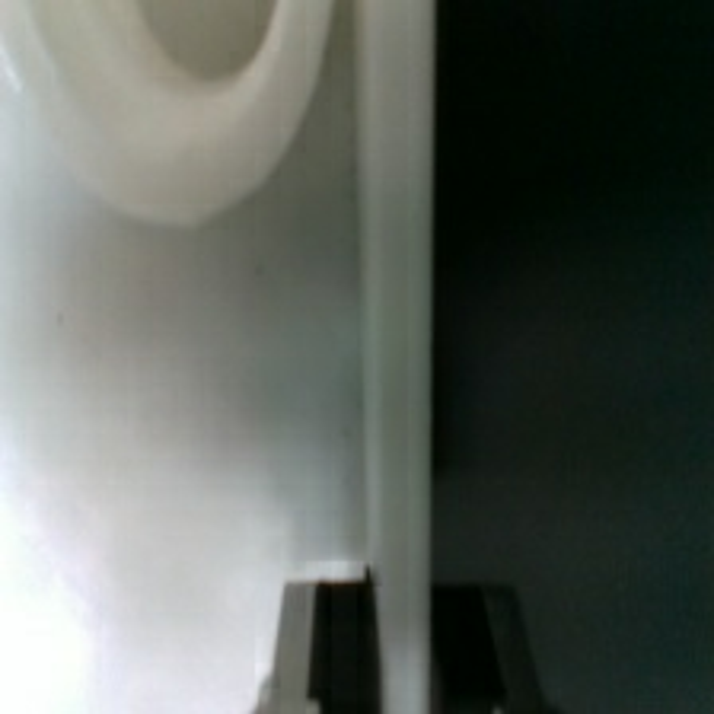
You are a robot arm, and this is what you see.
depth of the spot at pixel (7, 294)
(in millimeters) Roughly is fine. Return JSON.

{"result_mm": 69}

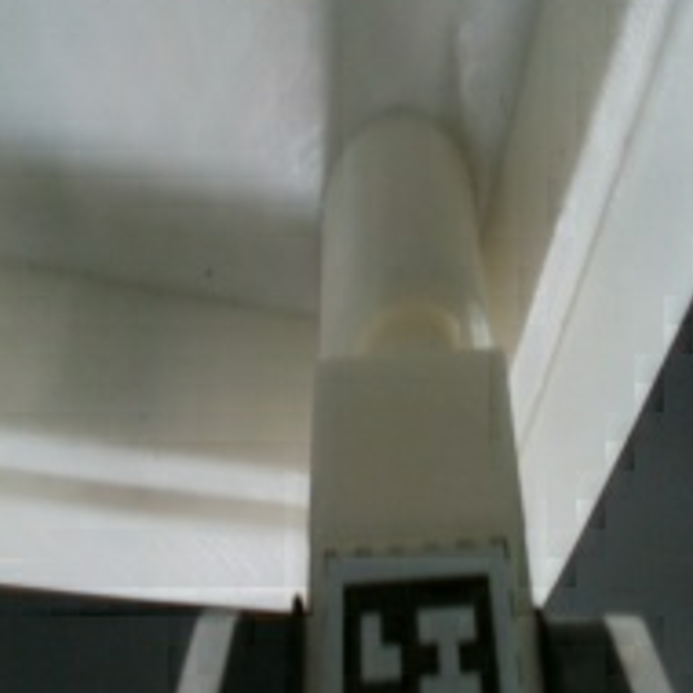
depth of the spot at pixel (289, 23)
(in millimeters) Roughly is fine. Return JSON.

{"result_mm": 107}

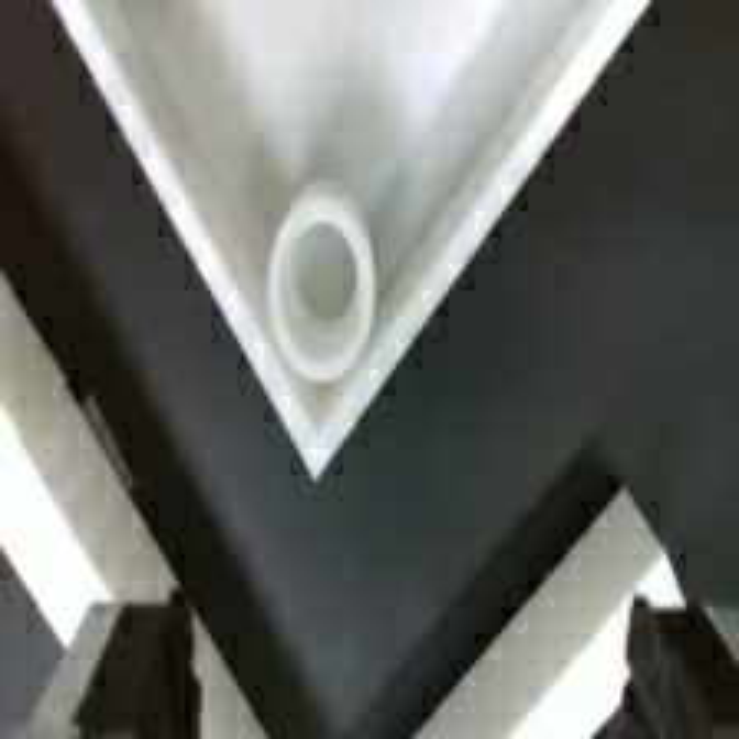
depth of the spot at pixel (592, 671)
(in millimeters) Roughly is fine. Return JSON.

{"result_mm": 186}

